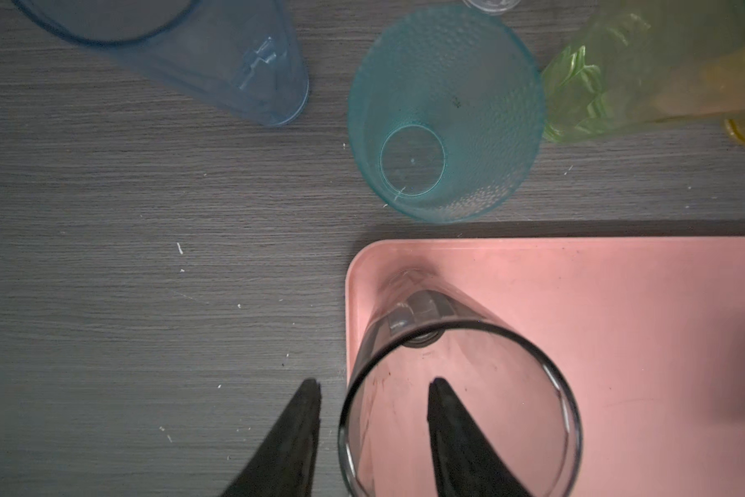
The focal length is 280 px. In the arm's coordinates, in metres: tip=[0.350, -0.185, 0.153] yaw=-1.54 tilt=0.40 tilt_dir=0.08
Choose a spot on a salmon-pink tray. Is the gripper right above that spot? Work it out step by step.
Salmon-pink tray: pixel (639, 313)
Where the gripper would land: (370, 393)
Gap right in the image ~ 0.223 m
Gap up in the image ~ -0.020 m, ignoring height (the point only appears above the landing spot because of the viewpoint)
Image right, in the arm's axes = (cos(yaw), sin(yaw)) = (cos(-1.54), sin(-1.54)) = (0.031, -1.000)
Image up, in the arm's axes = (-sin(yaw), cos(yaw)) = (1.000, 0.031)
Move = gap right * image right + gap up * image up = 0.223 * (0.031, -1.000) + (-0.020) * (1.000, 0.031) = (-0.013, -0.224) m
Target = tip + move = (0.350, -0.185) + (-0.013, -0.224) = (0.337, -0.409) m
Distance to move = sqrt((-0.013)**2 + (-0.224)**2) = 0.224 m
Lined up (within 0.02 m)? 0.224 >= 0.02, so no
